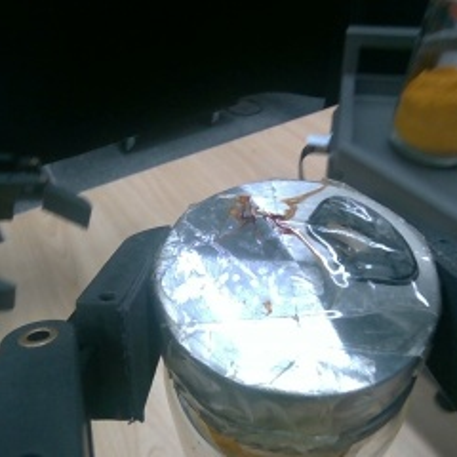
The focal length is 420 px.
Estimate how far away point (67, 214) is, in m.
0.319
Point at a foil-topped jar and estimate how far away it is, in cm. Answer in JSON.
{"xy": [294, 286], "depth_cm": 7.5}
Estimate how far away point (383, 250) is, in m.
0.082
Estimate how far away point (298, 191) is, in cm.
9.3
